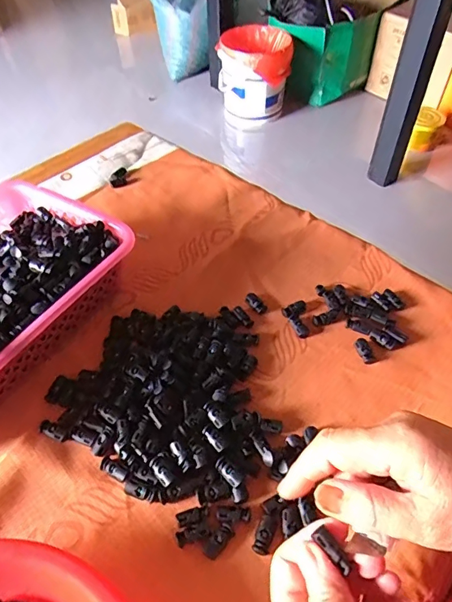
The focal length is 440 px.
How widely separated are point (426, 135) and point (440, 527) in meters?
1.657

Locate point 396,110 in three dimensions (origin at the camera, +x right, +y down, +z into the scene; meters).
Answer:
(0.453, -0.505, 1.178)

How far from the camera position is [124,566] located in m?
0.339

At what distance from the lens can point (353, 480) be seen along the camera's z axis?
25.7cm

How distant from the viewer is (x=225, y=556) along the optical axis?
0.343 meters

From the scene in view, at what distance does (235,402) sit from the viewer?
42.0 cm

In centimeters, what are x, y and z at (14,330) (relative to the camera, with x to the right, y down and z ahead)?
(-18.9, 2.6, 39.7)

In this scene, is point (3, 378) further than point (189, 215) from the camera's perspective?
No

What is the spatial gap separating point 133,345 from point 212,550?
20.8cm

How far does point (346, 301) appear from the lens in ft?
1.642

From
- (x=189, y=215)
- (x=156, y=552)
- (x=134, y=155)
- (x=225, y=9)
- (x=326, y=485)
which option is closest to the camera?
(x=326, y=485)

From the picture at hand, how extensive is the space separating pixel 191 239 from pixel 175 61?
159.9cm

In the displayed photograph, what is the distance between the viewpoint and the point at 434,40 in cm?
93.7

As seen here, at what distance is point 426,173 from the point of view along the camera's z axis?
5.913 ft

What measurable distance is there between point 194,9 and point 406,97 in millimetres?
1045

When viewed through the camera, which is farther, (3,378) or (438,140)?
(438,140)

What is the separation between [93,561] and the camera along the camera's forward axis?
344mm

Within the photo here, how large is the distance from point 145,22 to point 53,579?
7.758ft

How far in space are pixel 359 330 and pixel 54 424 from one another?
12.61 inches

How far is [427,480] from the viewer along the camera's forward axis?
23.2 cm

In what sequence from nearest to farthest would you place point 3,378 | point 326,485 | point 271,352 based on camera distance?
point 326,485
point 3,378
point 271,352

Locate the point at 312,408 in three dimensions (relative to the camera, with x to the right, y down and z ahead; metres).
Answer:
(0.083, 0.103, 0.425)

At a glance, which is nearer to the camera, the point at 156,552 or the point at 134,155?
the point at 156,552
